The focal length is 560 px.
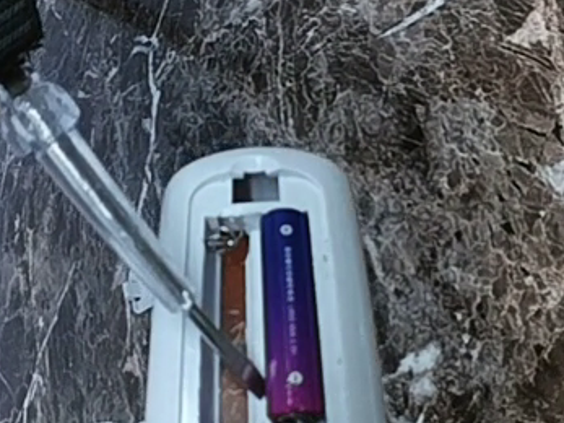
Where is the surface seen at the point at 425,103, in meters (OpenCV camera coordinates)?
(0.052, -0.039, 0.194)

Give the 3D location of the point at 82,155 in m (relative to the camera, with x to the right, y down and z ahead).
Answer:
(-0.032, -0.009, 0.084)

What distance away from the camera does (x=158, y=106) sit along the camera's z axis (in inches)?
12.36

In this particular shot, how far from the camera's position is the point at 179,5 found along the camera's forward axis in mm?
324

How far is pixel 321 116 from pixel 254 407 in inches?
6.11

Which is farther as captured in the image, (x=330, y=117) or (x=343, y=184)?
(x=330, y=117)

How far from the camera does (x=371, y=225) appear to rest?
201mm

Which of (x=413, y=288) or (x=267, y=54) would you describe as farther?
(x=267, y=54)

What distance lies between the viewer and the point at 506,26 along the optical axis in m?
0.176

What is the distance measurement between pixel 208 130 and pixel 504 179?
15.5cm

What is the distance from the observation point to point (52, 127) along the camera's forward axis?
8.2cm

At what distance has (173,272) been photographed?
0.094 metres

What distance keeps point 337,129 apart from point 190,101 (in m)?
0.105

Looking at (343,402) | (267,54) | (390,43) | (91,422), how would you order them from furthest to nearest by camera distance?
(91,422) → (267,54) → (390,43) → (343,402)

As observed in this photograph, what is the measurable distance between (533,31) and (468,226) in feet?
0.229

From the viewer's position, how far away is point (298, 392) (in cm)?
9.1

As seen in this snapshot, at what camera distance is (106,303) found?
31.2 cm
